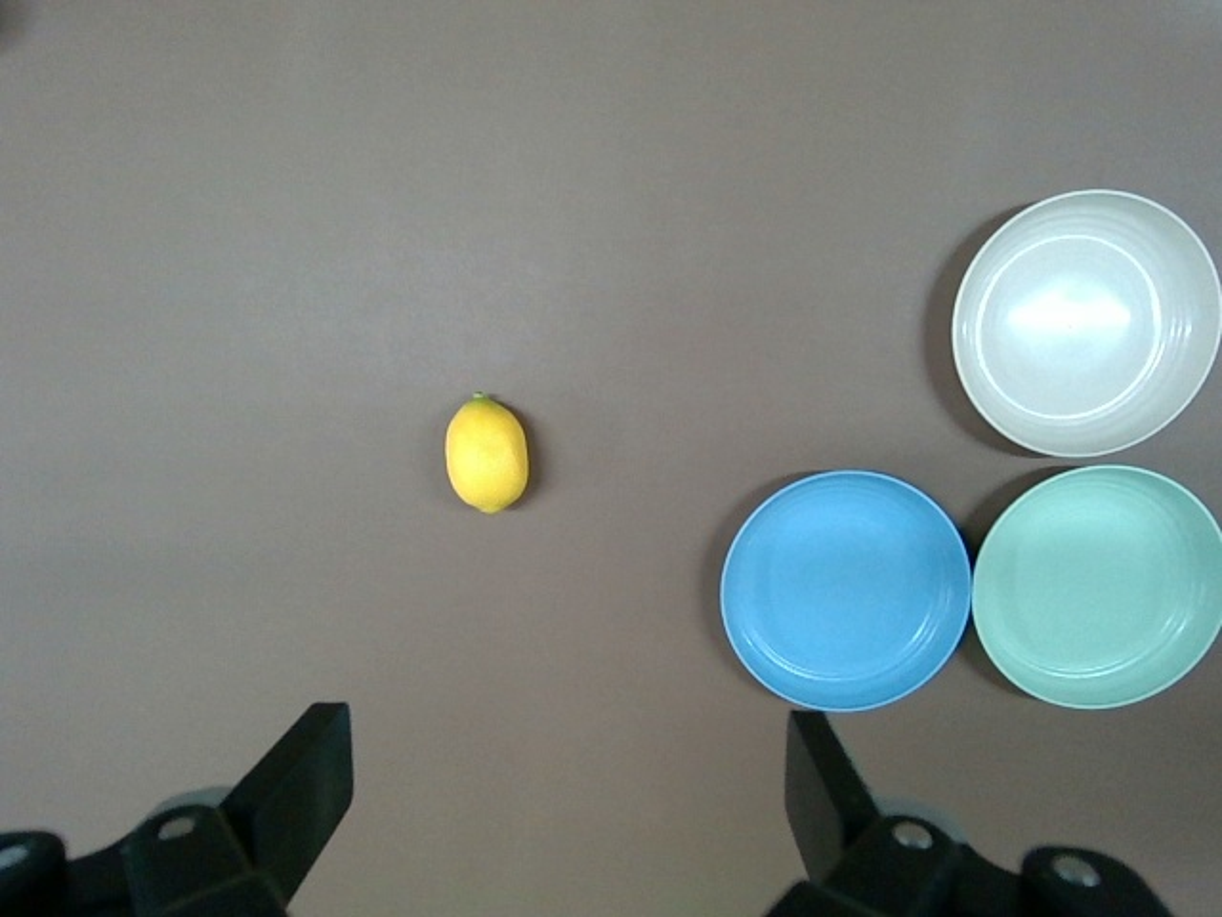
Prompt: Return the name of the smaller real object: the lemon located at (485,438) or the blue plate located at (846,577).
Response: lemon

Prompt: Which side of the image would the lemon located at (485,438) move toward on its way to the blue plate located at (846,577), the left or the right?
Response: right

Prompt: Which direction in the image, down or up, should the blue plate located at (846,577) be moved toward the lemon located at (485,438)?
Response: up

